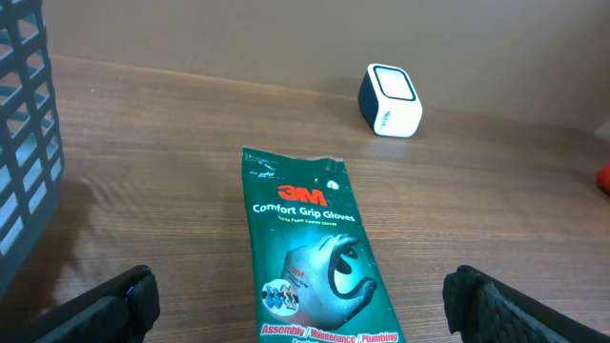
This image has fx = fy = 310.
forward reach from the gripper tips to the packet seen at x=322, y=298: 11 centimeters
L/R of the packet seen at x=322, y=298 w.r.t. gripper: Right
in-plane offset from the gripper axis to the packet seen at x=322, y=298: Right 1 centimeter and down 13 centimeters
